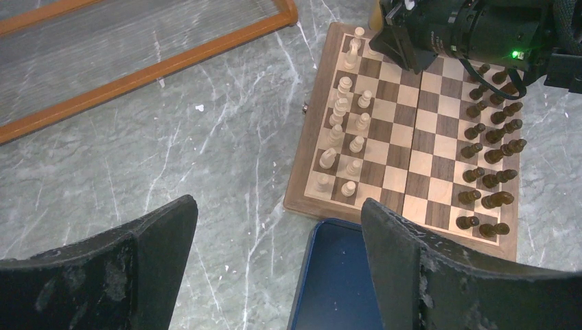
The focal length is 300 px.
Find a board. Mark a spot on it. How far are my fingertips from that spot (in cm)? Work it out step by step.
Where the fingertips would meet: at (277, 201), depth ~ 14.9 cm
Board: at (415, 165), depth ~ 38.0 cm
Forward = object depth - fingertip depth = 38.0 - 14.9 = 23.1 cm
Right of the fingertips ~ 16.7 cm
Down from the fingertips ~ -1.9 cm
Total distance = sqrt(forward**2 + right**2 + down**2) = sqrt(23.1**2 + 16.7**2 + (-1.9)**2) = 28.6 cm
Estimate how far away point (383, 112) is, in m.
0.401
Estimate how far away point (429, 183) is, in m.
0.373
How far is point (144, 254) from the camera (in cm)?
9.6
